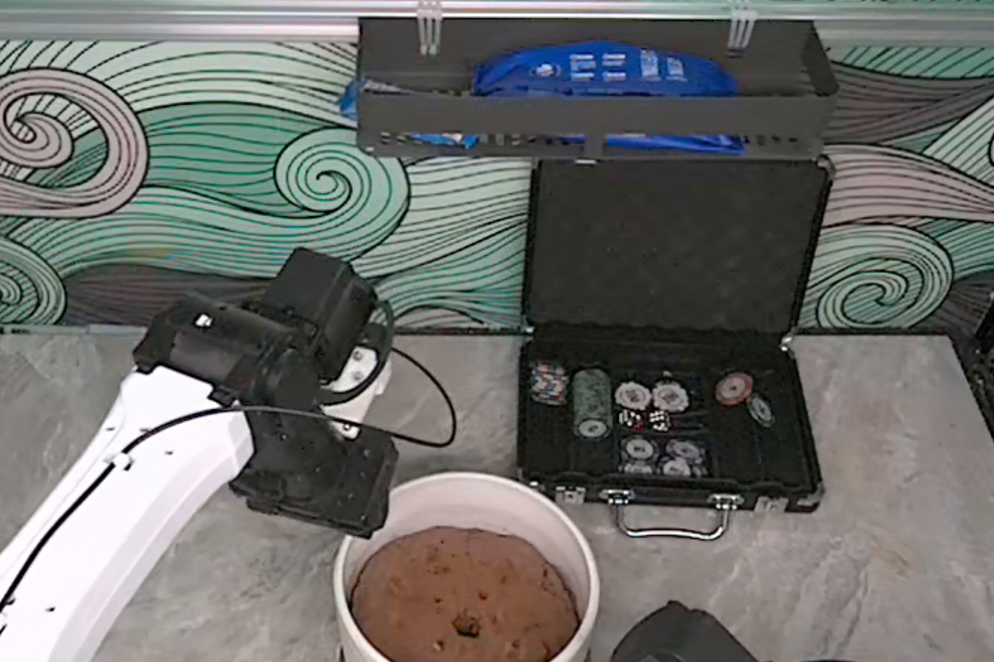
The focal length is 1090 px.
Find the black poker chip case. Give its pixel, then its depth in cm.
(666, 298), 116.5 cm
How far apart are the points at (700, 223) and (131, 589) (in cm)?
77.0
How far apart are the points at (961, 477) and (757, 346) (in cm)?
24.3
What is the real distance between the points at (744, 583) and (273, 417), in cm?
60.4
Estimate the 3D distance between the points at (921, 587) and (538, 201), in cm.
52.5
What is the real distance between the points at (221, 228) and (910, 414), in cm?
77.1
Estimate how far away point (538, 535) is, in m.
0.907
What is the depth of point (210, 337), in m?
0.567
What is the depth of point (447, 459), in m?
1.127
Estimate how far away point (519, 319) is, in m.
1.188
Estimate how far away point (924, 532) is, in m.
1.074
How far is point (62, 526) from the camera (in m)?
0.499
